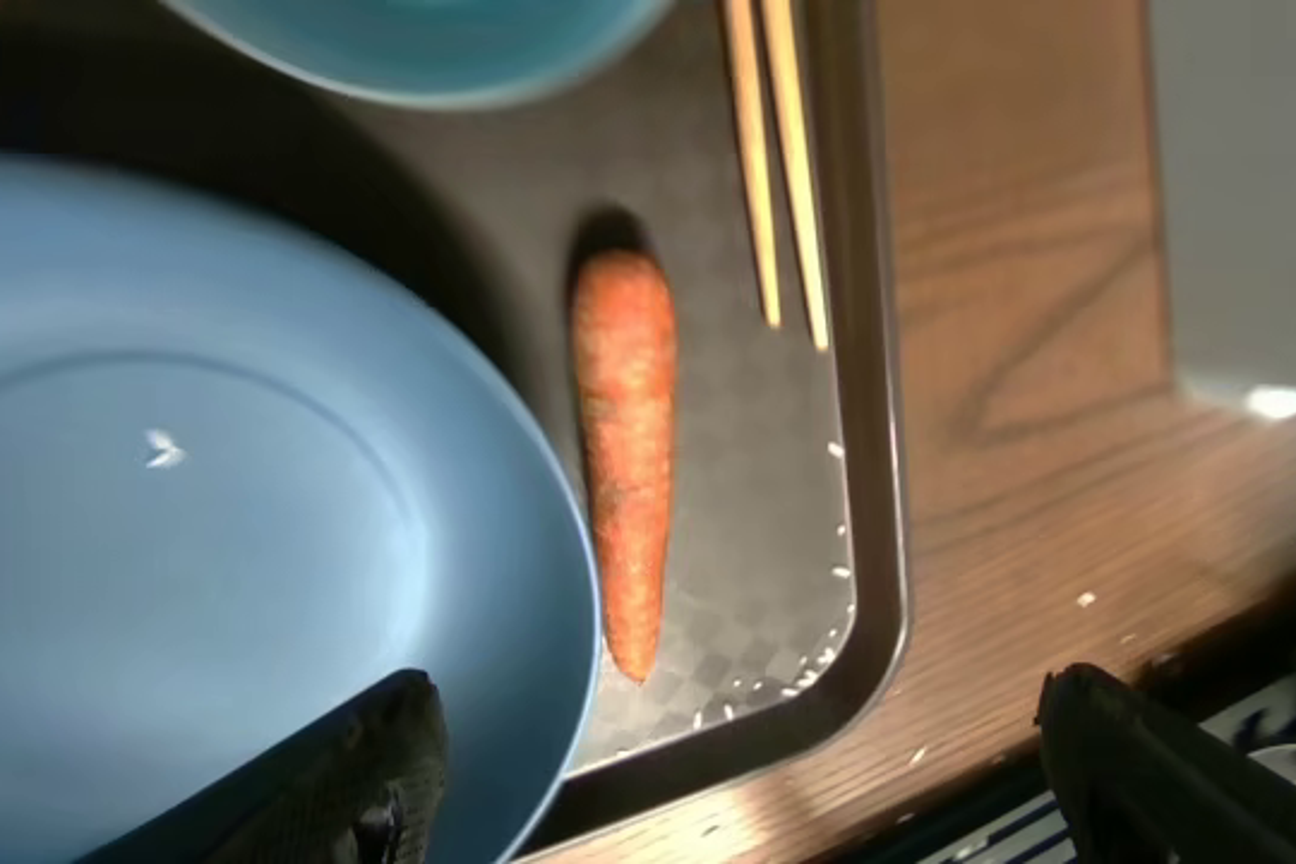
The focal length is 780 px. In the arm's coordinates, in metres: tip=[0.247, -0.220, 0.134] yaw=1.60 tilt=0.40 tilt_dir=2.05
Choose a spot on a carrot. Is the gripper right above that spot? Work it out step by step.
Carrot: pixel (625, 457)
Spot straight below the gripper: (560, 420)
Offset right in the picture ≈ 0.015 m
Offset up in the picture ≈ -0.007 m
Picture right, in the arm's axes = (cos(yaw), sin(yaw)) = (cos(1.60), sin(1.60)) = (-0.029, 1.000)
Picture up, in the arm's axes = (-sin(yaw), cos(yaw)) = (-1.000, -0.029)
Move = offset right · picture right + offset up · picture up = 0.015 · (-0.029, 1.000) + (-0.007) · (-1.000, -0.029) = (0.007, 0.015) m
Goal = tip + move = (0.247, -0.220) + (0.007, 0.015) = (0.254, -0.205) m
Distance to move = √(0.007² + 0.015²) = 0.017 m
Lined up (within 0.02 m)? 0.017 < 0.02, so yes
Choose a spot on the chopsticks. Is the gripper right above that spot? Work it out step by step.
Chopsticks: pixel (795, 150)
Spot straight below the gripper: (560, 420)
Offset right in the picture ≈ 0.067 m
Offset up in the picture ≈ 0.074 m
Picture right, in the arm's axes = (cos(yaw), sin(yaw)) = (cos(1.60), sin(1.60)) = (-0.029, 1.000)
Picture up, in the arm's axes = (-sin(yaw), cos(yaw)) = (-1.000, -0.029)
Move = offset right · picture right + offset up · picture up = 0.067 · (-0.029, 1.000) + 0.074 · (-1.000, -0.029) = (-0.076, 0.065) m
Goal = tip + move = (0.247, -0.220) + (-0.076, 0.065) = (0.171, -0.155) m
Distance to move = √((-0.076)² + 0.065²) = 0.100 m
Lined up (within 0.02 m)? 0.100 ≥ 0.02, so no
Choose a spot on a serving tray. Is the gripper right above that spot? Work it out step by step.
Serving tray: pixel (769, 577)
Spot straight below the gripper: (560, 420)
Offset right in the picture ≈ 0.065 m
Offset up in the picture ≈ -0.060 m
Picture right, in the arm's axes = (cos(yaw), sin(yaw)) = (cos(1.60), sin(1.60)) = (-0.029, 1.000)
Picture up, in the arm's axes = (-sin(yaw), cos(yaw)) = (-1.000, -0.029)
Move = offset right · picture right + offset up · picture up = 0.065 · (-0.029, 1.000) + (-0.060) · (-1.000, -0.029) = (0.058, 0.067) m
Goal = tip + move = (0.247, -0.220) + (0.058, 0.067) = (0.305, -0.153) m
Distance to move = √(0.058² + 0.067²) = 0.089 m
Lined up (within 0.02 m)? 0.089 ≥ 0.02, so no
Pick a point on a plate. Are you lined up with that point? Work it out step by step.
Plate: pixel (205, 529)
Spot straight below the gripper: (560, 420)
Offset right in the picture ≈ -0.091 m
Offset up in the picture ≈ -0.020 m
Picture right, in the arm's axes = (cos(yaw), sin(yaw)) = (cos(1.60), sin(1.60)) = (-0.029, 1.000)
Picture up, in the arm's axes = (-sin(yaw), cos(yaw)) = (-1.000, -0.029)
Move = offset right · picture right + offset up · picture up = -0.091 · (-0.029, 1.000) + (-0.020) · (-1.000, -0.029) = (0.023, -0.090) m
Goal = tip + move = (0.247, -0.220) + (0.023, -0.090) = (0.270, -0.310) m
Distance to move = √(0.023² + (-0.090)²) = 0.093 m
Lined up (within 0.02 m)? 0.093 ≥ 0.02, so no
